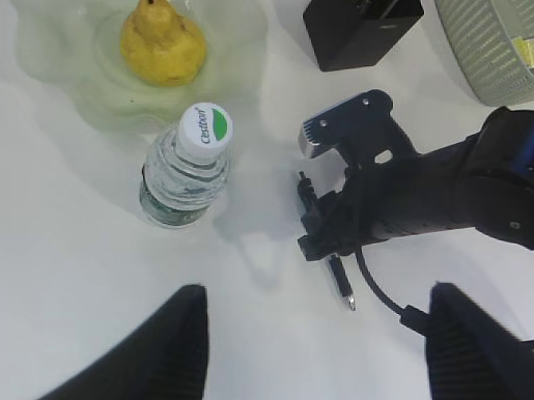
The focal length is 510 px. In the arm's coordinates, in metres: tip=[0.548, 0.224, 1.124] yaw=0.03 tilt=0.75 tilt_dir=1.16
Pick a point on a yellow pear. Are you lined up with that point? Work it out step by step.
Yellow pear: at (162, 43)
Going straight down, the gripper lands at: (158, 335)
Gap right in the picture ≈ -0.026 m
Gap up in the picture ≈ 0.239 m
Picture right, in the arm's axes = (cos(yaw), sin(yaw)) = (cos(0.03), sin(0.03)) = (1.000, 0.030)
Picture up, in the arm's axes = (-sin(yaw), cos(yaw)) = (-0.030, 1.000)
Move = gap right · picture right + gap up · picture up = -0.026 · (1.000, 0.030) + 0.239 · (-0.030, 1.000) = (-0.033, 0.238) m
New position = tip + move = (0.548, 0.224) + (-0.033, 0.238) = (0.515, 0.462) m
Length of the move = √((-0.033)² + 0.238²) = 0.240 m
Lined up (within 0.02 m)? 0.240 ≥ 0.02, so no
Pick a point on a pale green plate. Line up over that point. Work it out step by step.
Pale green plate: at (55, 67)
Going straight down, the gripper lands at: (158, 335)
Gap right in the picture ≈ -0.107 m
Gap up in the picture ≈ 0.214 m
Picture right, in the arm's axes = (cos(yaw), sin(yaw)) = (cos(0.03), sin(0.03)) = (1.000, 0.030)
Picture up, in the arm's axes = (-sin(yaw), cos(yaw)) = (-0.030, 1.000)
Move = gap right · picture right + gap up · picture up = -0.107 · (1.000, 0.030) + 0.214 · (-0.030, 1.000) = (-0.113, 0.211) m
New position = tip + move = (0.548, 0.224) + (-0.113, 0.211) = (0.435, 0.435) m
Length of the move = √((-0.113)² + 0.211²) = 0.239 m
Lined up already (within 0.02 m)? 0.239 ≥ 0.02, so no
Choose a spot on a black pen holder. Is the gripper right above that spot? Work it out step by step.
Black pen holder: at (361, 22)
Going straight down, the gripper lands at: (158, 335)
Gap right in the picture ≈ 0.148 m
Gap up in the picture ≈ 0.285 m
Picture right, in the arm's axes = (cos(yaw), sin(yaw)) = (cos(0.03), sin(0.03)) = (1.000, 0.030)
Picture up, in the arm's axes = (-sin(yaw), cos(yaw)) = (-0.030, 1.000)
Move = gap right · picture right + gap up · picture up = 0.148 · (1.000, 0.030) + 0.285 · (-0.030, 1.000) = (0.139, 0.289) m
New position = tip + move = (0.548, 0.224) + (0.139, 0.289) = (0.687, 0.513) m
Length of the move = √(0.139² + 0.289²) = 0.321 m
Lined up (within 0.02 m)? 0.321 ≥ 0.02, so no
